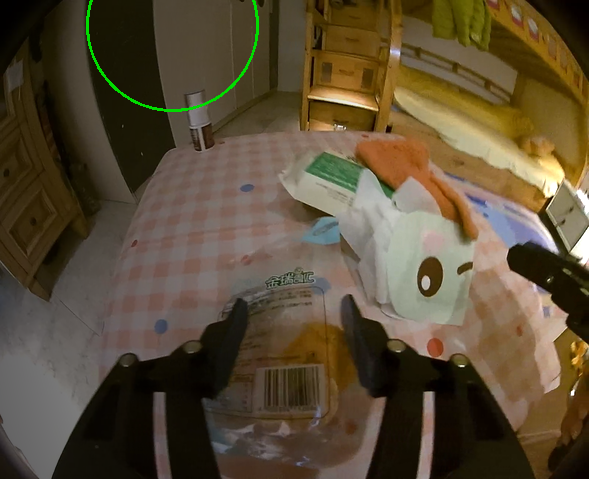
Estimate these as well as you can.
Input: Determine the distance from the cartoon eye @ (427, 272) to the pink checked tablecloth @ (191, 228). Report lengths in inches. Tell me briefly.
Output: My estimate is 8 inches.
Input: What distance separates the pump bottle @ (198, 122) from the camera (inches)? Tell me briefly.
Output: The pump bottle @ (198, 122) sits about 10 inches away.
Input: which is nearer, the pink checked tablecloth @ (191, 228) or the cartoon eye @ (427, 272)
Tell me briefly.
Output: Looks like the cartoon eye.
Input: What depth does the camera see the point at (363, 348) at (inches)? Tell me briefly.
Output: Roughly 3 inches.
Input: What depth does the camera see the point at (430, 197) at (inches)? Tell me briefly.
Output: It's roughly 6 inches from the lens.
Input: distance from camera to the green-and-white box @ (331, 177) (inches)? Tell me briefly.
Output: 6 inches from the camera.
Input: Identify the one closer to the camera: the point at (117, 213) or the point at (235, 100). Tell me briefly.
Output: The point at (117, 213) is closer.
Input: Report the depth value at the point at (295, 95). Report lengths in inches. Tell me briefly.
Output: 79 inches, roughly.
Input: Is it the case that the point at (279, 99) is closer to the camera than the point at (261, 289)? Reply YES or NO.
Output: NO
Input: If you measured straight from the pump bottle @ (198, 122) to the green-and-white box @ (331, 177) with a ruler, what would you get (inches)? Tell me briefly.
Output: Just about 9 inches.
